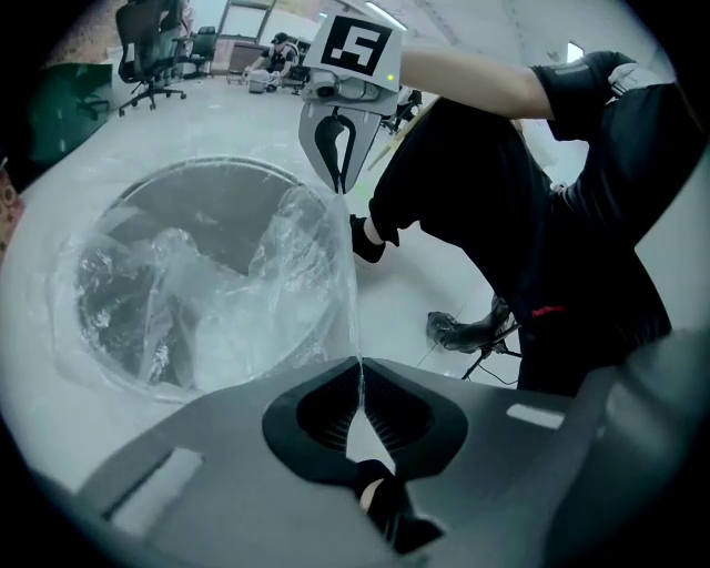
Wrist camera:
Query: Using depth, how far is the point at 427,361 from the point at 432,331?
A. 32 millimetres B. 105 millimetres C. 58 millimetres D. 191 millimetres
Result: B
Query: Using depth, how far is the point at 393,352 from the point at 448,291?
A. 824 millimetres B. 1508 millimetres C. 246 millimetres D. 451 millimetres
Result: D
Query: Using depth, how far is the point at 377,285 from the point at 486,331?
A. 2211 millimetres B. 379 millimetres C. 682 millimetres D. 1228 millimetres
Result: B
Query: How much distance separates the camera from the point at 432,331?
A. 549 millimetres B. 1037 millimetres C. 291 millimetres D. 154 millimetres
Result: A
